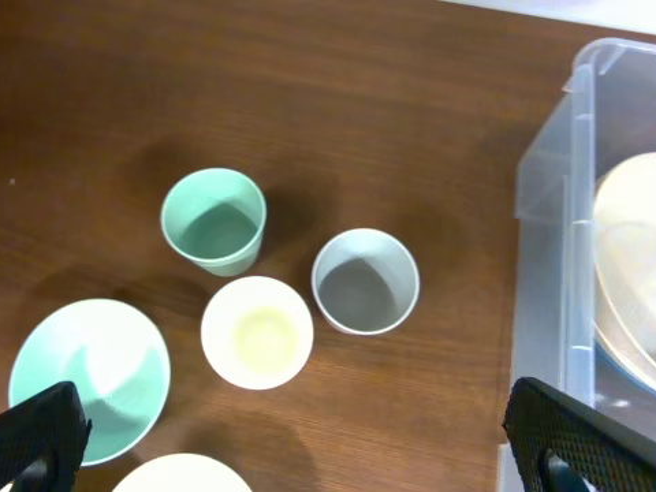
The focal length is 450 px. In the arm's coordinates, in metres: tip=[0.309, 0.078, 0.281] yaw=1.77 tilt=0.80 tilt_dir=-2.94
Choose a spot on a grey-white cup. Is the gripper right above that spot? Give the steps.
Grey-white cup: pixel (364, 271)
Going straight down, the gripper lands at: (297, 406)
Offset right in the picture ≈ 0.058 m
Offset up in the picture ≈ 0.115 m
Picture right, in the arm's axes = (cos(yaw), sin(yaw)) = (cos(1.77), sin(1.77)) = (-0.198, 0.980)
Picture up, in the arm's axes = (-sin(yaw), cos(yaw)) = (-0.980, -0.198)
Move = offset right × picture right + offset up × picture up = 0.058 × (-0.198, 0.980) + 0.115 × (-0.980, -0.198) = (-0.124, 0.034) m
New position = tip + move = (0.309, 0.078) + (-0.124, 0.034) = (0.185, 0.112) m
Distance to move = √((-0.124)² + 0.034²) = 0.129 m
Lined up (within 0.02 m)? 0.129 ≥ 0.02, so no
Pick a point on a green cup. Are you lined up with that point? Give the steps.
Green cup: pixel (212, 219)
Going straight down, the gripper lands at: (297, 406)
Offset right in the picture ≈ -0.081 m
Offset up in the picture ≈ 0.161 m
Picture right, in the arm's axes = (cos(yaw), sin(yaw)) = (cos(1.77), sin(1.77)) = (-0.198, 0.980)
Picture up, in the arm's axes = (-sin(yaw), cos(yaw)) = (-0.980, -0.198)
Move = offset right × picture right + offset up × picture up = -0.081 × (-0.198, 0.980) + 0.161 × (-0.980, -0.198) = (-0.142, -0.111) m
New position = tip + move = (0.309, 0.078) + (-0.142, -0.111) = (0.167, -0.033) m
Distance to move = √((-0.142)² + (-0.111)²) = 0.180 m
Lined up (within 0.02 m)? 0.180 ≥ 0.02, so no
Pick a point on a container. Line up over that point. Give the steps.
Container: pixel (649, 97)
Going straight down, the gripper lands at: (297, 406)
Offset right in the picture ≈ 0.274 m
Offset up in the picture ≈ 0.231 m
Picture right, in the arm's axes = (cos(yaw), sin(yaw)) = (cos(1.77), sin(1.77)) = (-0.198, 0.980)
Picture up, in the arm's axes = (-sin(yaw), cos(yaw)) = (-0.980, -0.198)
Move = offset right × picture right + offset up × picture up = 0.274 × (-0.198, 0.980) + 0.231 × (-0.980, -0.198) = (-0.281, 0.223) m
New position = tip + move = (0.309, 0.078) + (-0.281, 0.223) = (0.028, 0.301) m
Distance to move = √((-0.281)² + 0.223²) = 0.359 m
Lined up already (within 0.02 m)? 0.359 ≥ 0.02, so no
